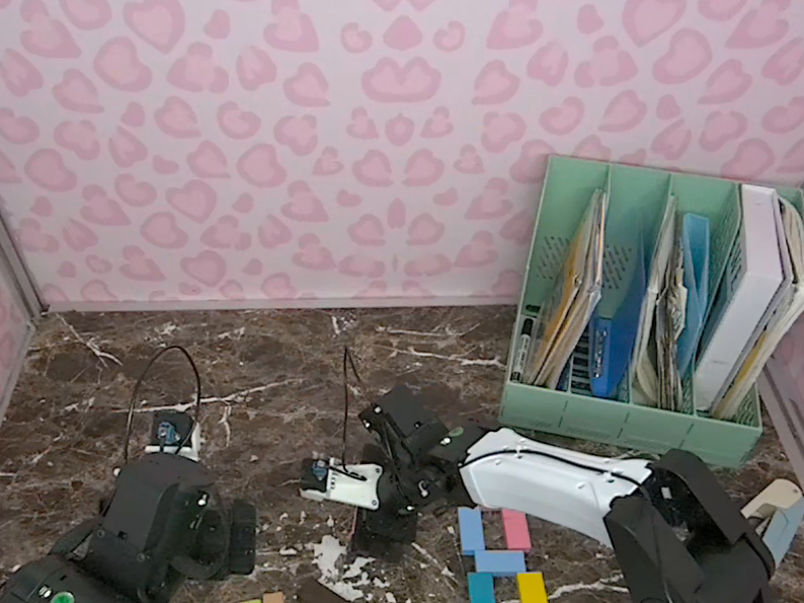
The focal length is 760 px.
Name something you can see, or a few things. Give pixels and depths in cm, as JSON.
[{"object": "dark brown block", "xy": [313, 594], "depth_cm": 91.5}, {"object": "white binder folder", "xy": [773, 278], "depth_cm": 89.0}, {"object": "blue mesh folder", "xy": [612, 325], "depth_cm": 119.9}]
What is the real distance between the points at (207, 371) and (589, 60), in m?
0.69
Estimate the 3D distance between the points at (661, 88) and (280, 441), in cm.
69.7
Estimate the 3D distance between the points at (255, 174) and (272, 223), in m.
0.09
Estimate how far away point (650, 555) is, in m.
0.53
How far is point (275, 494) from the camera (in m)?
1.02
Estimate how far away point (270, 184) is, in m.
1.11
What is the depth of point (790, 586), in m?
0.93
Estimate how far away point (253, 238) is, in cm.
118.4
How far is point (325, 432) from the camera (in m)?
1.08
